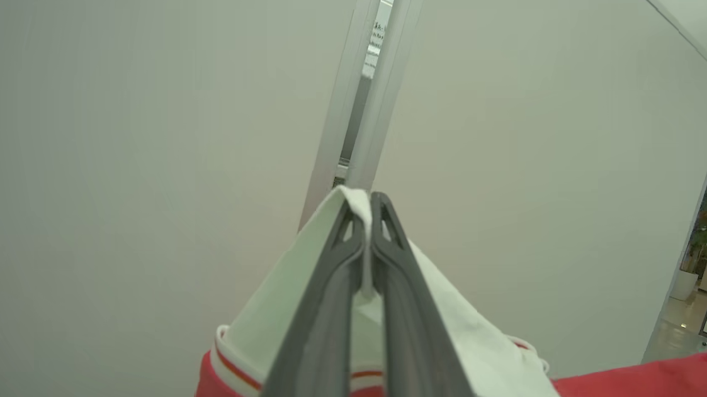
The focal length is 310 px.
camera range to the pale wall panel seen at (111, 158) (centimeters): 31
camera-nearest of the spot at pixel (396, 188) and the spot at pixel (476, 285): spot at pixel (396, 188)
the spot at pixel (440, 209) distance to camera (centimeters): 47
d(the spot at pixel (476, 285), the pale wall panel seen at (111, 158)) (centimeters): 54
